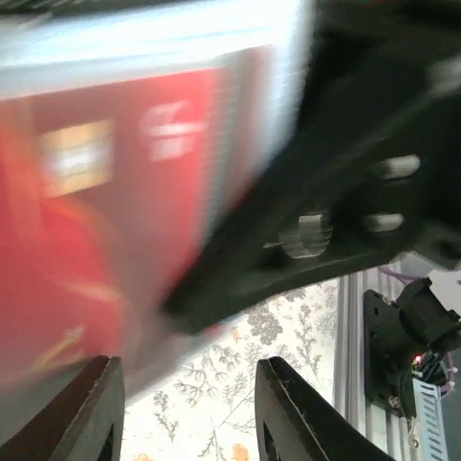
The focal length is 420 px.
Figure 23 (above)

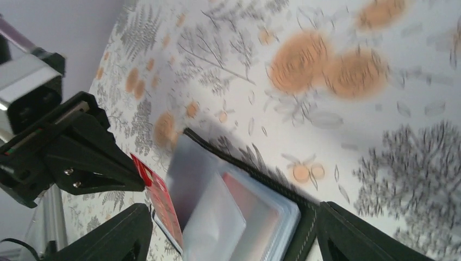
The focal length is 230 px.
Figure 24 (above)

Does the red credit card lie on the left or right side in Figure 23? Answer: left
